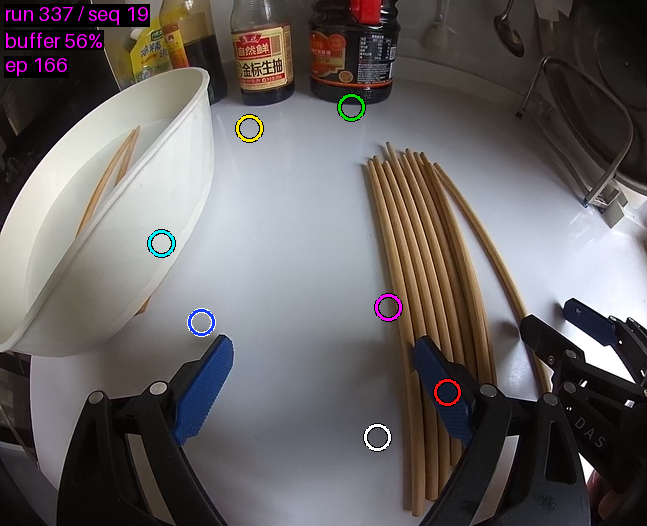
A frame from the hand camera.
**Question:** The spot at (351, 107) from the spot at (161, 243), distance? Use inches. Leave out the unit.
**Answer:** 9.3

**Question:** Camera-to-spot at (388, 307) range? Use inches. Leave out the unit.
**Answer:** 5.2

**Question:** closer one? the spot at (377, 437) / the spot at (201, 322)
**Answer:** spot at (377, 437)

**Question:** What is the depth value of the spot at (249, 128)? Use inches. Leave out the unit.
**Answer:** 8.4

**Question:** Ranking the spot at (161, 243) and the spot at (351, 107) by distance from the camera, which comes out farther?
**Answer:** spot at (351, 107)

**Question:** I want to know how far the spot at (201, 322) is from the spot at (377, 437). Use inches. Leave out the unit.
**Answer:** 4.5

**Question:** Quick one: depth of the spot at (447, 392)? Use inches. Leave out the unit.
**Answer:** 3.0

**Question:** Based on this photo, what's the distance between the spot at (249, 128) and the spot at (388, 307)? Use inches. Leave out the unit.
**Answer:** 8.4

